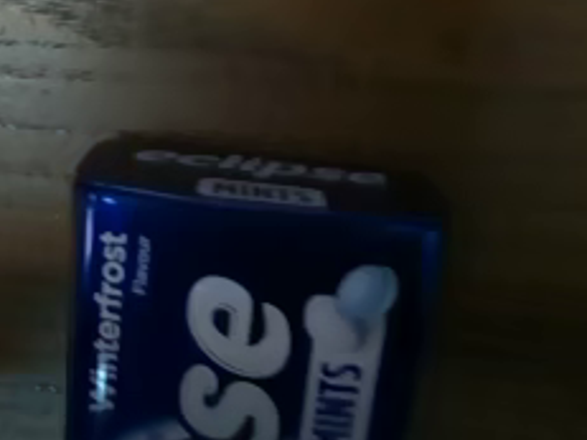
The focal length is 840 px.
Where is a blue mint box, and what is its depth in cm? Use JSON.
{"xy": [250, 395], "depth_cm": 8.9}
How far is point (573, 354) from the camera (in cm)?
11.1
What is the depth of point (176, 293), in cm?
8.6
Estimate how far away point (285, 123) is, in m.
0.105
